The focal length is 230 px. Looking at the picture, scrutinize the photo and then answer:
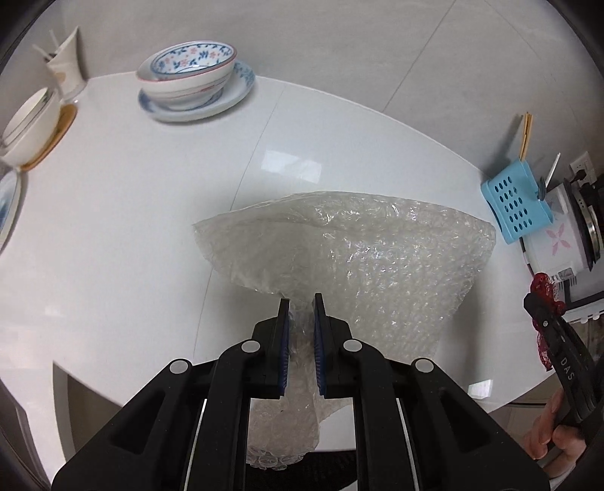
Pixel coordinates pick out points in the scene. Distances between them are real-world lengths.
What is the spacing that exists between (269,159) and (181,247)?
6.26 inches

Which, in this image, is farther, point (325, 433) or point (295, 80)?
point (295, 80)

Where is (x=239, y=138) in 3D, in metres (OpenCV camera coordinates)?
(-0.084, -0.154, 0.293)

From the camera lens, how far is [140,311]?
198mm

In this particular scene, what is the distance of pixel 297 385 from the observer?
0.412ft

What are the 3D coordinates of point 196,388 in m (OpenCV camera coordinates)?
(-0.035, 0.047, 0.062)

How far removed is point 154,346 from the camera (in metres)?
0.191

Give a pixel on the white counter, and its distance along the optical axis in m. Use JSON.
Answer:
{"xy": [132, 212], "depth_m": 0.227}

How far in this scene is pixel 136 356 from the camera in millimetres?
181

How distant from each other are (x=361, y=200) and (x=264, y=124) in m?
0.244

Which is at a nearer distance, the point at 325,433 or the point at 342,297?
the point at 342,297

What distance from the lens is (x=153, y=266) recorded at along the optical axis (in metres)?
0.216

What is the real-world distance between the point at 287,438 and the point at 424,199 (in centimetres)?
36.9

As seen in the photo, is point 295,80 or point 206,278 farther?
point 295,80

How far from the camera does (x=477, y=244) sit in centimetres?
14.7

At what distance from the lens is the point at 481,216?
0.373 meters

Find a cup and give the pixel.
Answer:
(68,72)

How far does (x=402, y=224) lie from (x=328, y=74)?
0.353m

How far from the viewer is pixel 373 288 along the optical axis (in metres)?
0.137

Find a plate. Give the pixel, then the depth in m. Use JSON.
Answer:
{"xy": [236, 90], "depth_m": 0.303}
